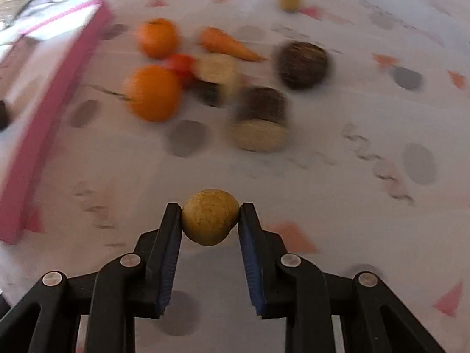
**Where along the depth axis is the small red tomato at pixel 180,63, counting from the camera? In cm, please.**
approximately 19.6 centimeters

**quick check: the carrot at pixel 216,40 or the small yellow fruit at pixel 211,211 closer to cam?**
the small yellow fruit

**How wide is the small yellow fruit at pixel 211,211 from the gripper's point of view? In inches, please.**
approximately 0.9 inches

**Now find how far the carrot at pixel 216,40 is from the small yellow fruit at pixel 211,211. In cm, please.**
approximately 16.0 centimeters

